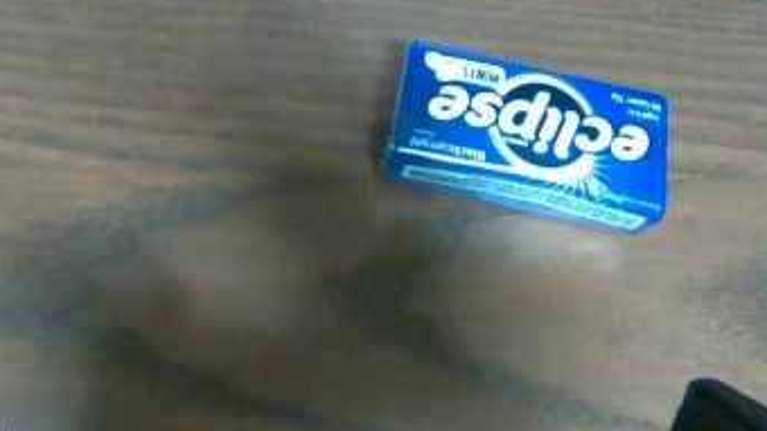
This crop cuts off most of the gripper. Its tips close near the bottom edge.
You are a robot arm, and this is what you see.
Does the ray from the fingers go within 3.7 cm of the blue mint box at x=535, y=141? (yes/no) no
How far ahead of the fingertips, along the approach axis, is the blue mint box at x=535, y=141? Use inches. 4.3
